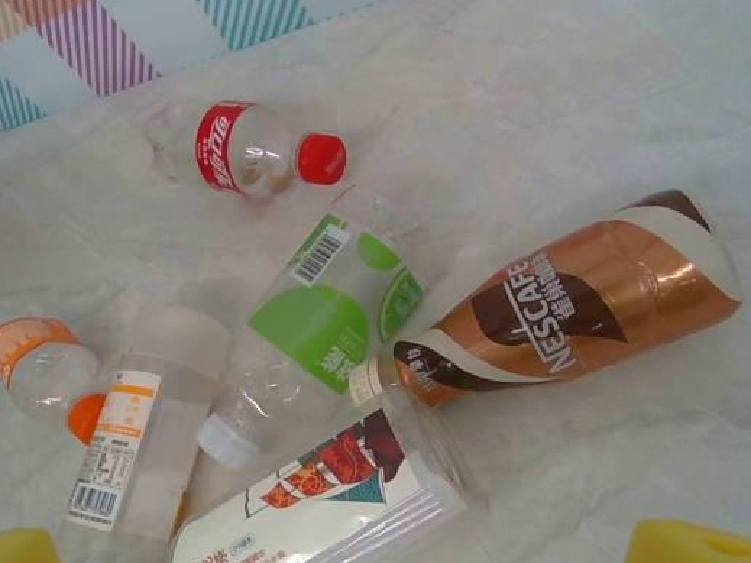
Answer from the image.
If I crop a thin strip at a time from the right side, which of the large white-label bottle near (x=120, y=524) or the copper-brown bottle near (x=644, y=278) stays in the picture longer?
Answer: The large white-label bottle
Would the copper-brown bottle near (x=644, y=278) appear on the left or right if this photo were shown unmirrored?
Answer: Right
